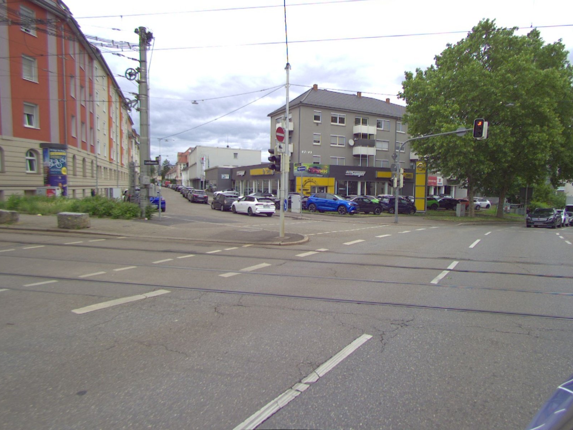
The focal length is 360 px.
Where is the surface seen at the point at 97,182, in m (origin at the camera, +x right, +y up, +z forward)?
(-21.32, 3.57, 39.93)

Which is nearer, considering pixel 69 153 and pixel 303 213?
pixel 303 213

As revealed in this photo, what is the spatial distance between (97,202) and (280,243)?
1093cm

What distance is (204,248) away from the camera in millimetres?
9992

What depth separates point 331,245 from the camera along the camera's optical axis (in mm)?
11222

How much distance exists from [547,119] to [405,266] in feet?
94.6

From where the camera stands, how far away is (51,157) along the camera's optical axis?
23.6 meters

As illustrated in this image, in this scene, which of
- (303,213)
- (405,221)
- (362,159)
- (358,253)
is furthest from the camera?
(362,159)

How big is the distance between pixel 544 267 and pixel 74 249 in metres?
11.8

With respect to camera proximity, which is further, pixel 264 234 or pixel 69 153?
pixel 69 153

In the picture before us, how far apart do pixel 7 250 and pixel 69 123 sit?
2495 centimetres

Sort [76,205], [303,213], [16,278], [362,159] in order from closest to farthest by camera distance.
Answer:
[16,278] < [76,205] < [303,213] < [362,159]

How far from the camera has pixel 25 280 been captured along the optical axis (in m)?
6.36

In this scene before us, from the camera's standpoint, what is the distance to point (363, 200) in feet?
102

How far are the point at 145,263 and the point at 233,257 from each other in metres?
2.05

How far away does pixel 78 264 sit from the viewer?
776 cm

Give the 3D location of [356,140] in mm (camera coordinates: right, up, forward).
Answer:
(9631, 9951, 49057)

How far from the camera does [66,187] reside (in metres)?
24.5

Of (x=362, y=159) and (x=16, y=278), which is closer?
(x=16, y=278)

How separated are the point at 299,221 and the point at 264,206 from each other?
13.9 ft

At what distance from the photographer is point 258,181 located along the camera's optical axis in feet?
161

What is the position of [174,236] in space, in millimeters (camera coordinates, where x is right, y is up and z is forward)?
(-3788, -701, 12067)

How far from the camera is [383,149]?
52012 mm
